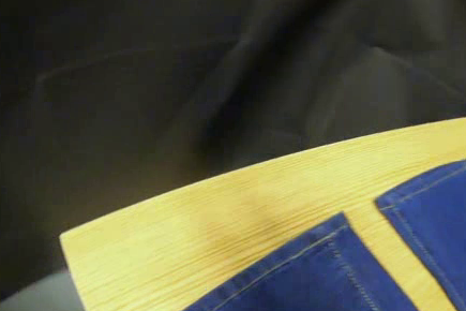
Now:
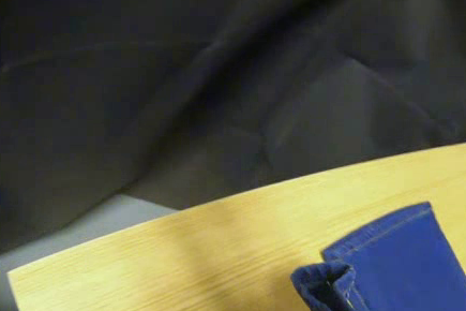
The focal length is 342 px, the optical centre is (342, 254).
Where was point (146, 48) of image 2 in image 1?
[177, 52]
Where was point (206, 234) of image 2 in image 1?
[259, 190]
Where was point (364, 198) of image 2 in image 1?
[411, 157]
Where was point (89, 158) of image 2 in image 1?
[134, 166]
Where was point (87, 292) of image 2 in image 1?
[141, 245]
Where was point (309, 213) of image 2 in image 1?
[359, 170]
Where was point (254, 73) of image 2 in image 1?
[284, 72]
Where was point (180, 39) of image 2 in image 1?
[208, 41]
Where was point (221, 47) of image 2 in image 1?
[248, 47]
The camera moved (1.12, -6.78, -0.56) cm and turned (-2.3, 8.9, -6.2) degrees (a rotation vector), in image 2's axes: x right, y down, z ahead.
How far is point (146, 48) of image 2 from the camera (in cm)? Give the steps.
In image 1: (177, 52)
Lens distortion: too large to triangulate
Estimated depth ≈ 37.2 cm
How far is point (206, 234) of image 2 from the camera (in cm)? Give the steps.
In image 1: (259, 190)
Lens distortion: too large to triangulate
Estimated depth ≈ 28.5 cm
